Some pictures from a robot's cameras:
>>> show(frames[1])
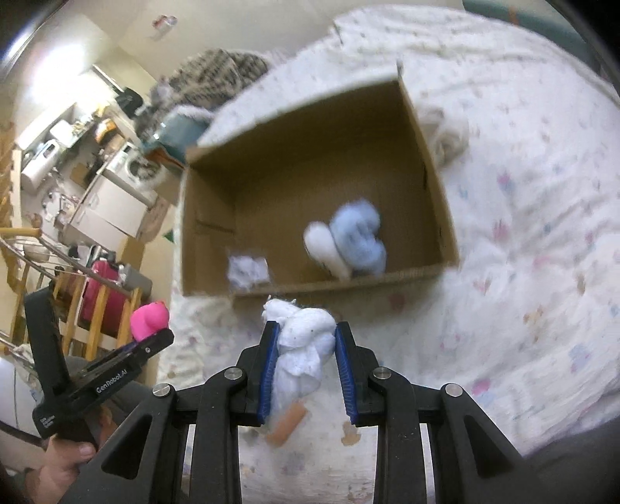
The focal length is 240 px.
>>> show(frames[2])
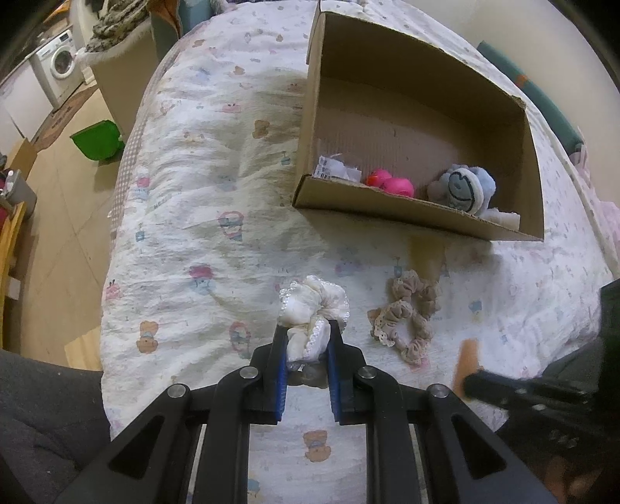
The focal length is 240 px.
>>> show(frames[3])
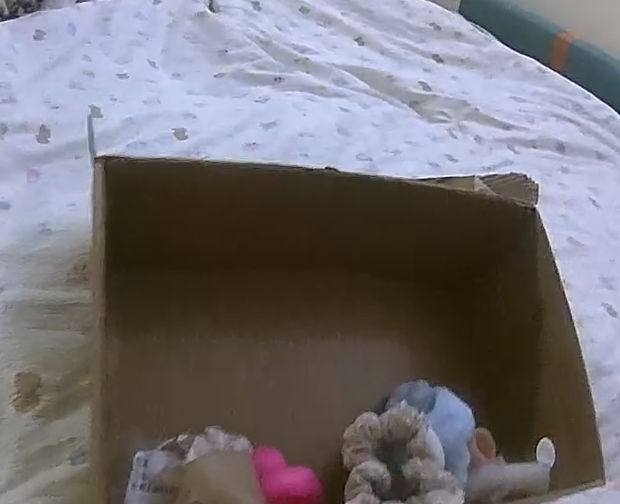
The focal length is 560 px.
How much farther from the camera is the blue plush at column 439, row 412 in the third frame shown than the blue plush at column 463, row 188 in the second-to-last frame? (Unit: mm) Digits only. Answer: 112
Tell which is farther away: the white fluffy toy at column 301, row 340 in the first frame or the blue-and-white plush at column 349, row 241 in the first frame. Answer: blue-and-white plush
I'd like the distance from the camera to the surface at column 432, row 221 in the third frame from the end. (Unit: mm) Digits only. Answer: 224
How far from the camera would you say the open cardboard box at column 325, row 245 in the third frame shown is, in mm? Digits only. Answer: 368
